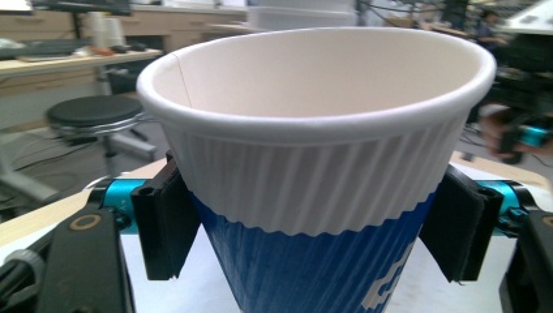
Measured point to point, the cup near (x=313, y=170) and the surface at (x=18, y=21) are two hundred fifty centimetres apart.
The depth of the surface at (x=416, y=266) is thirty centimetres.
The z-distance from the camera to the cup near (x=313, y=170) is five centimetres.
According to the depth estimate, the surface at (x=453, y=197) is eight centimetres from the camera.
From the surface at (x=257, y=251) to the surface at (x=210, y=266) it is twenty-five centimetres.
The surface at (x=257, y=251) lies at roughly six centimetres from the camera.
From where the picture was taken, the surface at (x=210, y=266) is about twenty-nine centimetres away.
